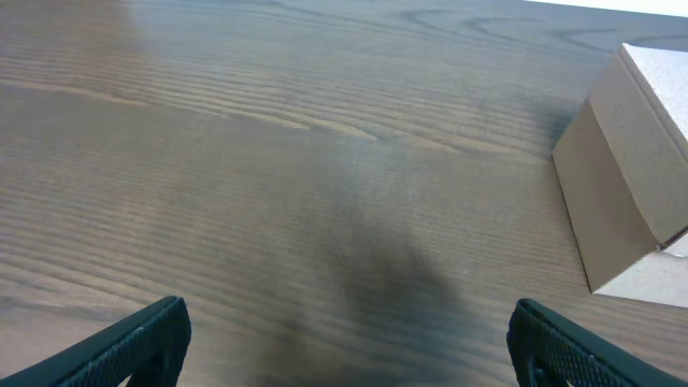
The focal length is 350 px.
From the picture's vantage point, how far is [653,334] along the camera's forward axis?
21.0cm

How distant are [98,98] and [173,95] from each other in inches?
2.84

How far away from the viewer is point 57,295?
0.216 meters

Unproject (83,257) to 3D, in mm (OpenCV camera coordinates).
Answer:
(-177, 43, 232)

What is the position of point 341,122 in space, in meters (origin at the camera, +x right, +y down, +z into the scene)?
(-0.005, -0.067, 0.324)

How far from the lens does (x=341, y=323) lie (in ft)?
0.690

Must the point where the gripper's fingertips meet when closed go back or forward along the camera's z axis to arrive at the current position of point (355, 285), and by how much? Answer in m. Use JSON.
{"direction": "forward", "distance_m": 0.130}

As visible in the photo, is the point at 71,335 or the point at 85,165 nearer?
the point at 71,335

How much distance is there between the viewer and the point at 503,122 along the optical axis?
0.332 metres

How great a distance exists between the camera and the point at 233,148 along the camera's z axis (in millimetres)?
299

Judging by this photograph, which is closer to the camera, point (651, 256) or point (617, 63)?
point (651, 256)

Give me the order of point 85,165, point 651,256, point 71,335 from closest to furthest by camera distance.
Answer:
point 651,256, point 71,335, point 85,165

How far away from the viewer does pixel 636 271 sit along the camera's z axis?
0.195 metres

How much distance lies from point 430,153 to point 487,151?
2.02 inches

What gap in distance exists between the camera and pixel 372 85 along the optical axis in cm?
36.3

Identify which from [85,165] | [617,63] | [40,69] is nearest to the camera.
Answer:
[617,63]

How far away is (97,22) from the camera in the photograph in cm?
43.2

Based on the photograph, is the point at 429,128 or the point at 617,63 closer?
the point at 617,63

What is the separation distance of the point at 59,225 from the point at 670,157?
0.377 metres

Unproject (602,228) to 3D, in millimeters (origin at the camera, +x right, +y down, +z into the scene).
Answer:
(163, 22, 221)

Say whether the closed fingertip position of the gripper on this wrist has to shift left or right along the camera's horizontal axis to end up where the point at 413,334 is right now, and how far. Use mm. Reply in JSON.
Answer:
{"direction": "right", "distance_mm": 40}

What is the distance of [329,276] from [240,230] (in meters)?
0.073

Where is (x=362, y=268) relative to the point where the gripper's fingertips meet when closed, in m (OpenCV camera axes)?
(0.012, 0.016, 0.138)

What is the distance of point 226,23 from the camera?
44.0 centimetres

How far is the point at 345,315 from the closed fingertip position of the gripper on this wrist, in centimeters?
12.5

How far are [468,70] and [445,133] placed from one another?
4.54 inches

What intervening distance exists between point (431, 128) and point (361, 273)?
161 mm
